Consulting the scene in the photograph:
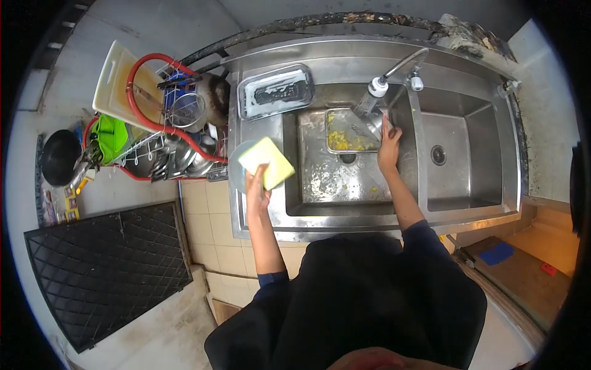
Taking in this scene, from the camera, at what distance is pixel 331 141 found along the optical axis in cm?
90.9

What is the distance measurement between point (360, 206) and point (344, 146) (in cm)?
31.5

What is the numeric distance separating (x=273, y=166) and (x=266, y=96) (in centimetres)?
41.4

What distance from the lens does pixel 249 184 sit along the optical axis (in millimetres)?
431

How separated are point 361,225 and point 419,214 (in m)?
0.250

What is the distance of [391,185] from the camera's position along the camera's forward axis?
47.4cm

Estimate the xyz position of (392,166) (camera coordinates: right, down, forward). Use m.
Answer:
(0.280, -0.068, 0.494)

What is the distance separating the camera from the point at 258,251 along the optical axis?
0.440 m

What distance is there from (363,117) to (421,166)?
0.940 ft

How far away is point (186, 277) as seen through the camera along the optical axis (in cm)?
144.7

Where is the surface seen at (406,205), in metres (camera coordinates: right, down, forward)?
(0.284, 0.039, 0.424)

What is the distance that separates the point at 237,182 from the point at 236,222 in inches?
7.09

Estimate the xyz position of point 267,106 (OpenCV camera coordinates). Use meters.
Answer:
(-0.109, -0.328, 0.684)

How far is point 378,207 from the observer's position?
90.6 centimetres

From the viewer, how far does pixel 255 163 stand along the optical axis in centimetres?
42.2

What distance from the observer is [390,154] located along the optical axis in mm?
513

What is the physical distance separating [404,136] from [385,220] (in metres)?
0.410

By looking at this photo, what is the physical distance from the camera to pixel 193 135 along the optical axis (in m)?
0.770
